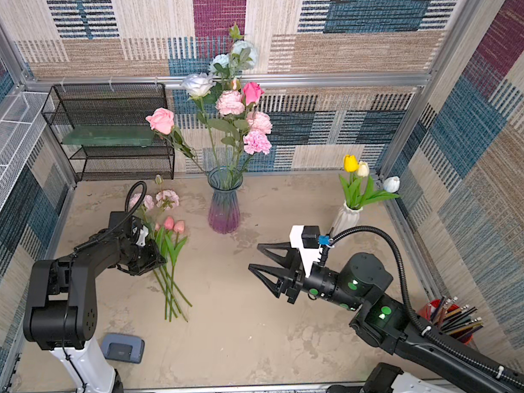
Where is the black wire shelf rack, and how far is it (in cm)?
(106, 128), 108.9 cm
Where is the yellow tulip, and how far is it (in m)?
(350, 164), 0.833 m
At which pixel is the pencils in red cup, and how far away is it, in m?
(458, 316), 0.746 m
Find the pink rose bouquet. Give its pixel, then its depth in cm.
(227, 129), 87.2 cm
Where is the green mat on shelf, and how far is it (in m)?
(87, 135), 0.995 m
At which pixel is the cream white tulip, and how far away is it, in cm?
(363, 169), 83.1 cm
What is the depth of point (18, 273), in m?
0.930
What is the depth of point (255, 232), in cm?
106.9
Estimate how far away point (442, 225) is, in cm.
96.4
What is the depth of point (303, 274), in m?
0.578
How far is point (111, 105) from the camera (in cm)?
104.5
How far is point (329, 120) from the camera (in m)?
1.108
